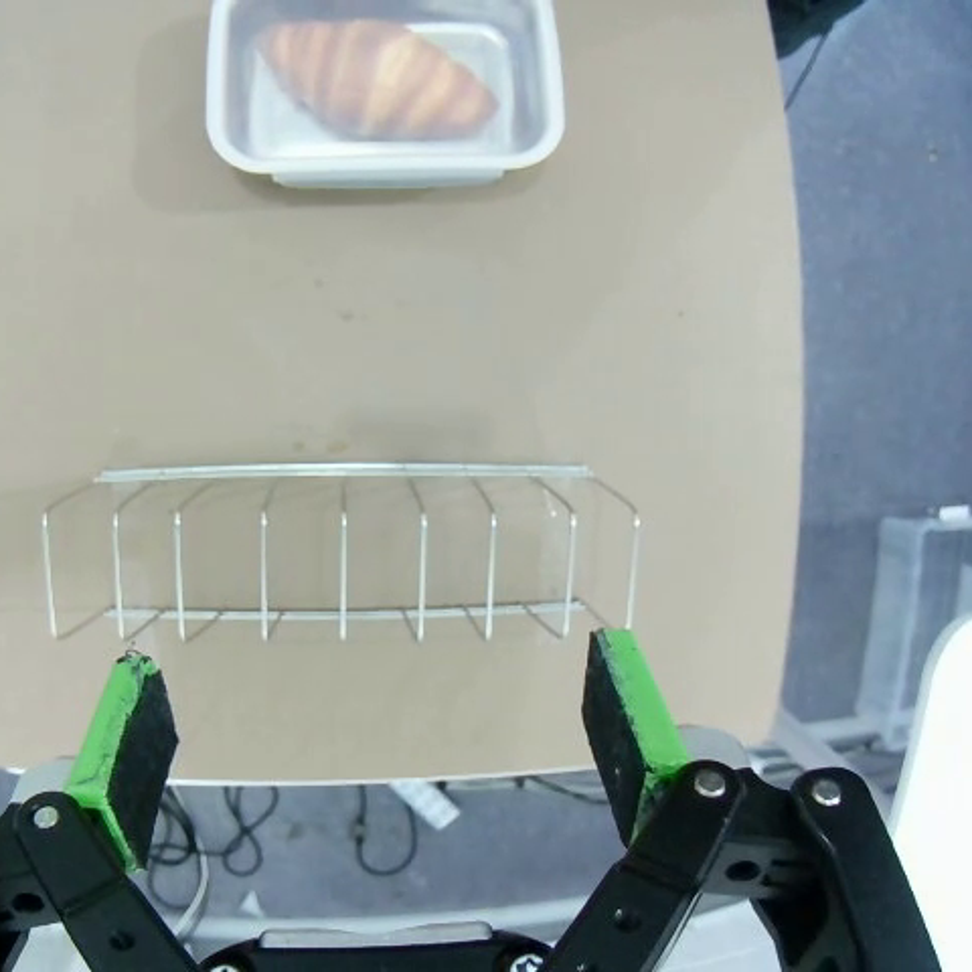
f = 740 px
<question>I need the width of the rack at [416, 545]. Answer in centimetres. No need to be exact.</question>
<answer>approximately 11 centimetres</answer>
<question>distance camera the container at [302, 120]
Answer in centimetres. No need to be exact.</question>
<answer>approximately 43 centimetres</answer>
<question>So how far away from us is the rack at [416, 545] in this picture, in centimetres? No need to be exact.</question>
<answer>approximately 44 centimetres</answer>
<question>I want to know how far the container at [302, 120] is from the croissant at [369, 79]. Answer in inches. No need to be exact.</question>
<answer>approximately 2 inches</answer>
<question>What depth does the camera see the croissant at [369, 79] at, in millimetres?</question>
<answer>approximately 421 millimetres</answer>
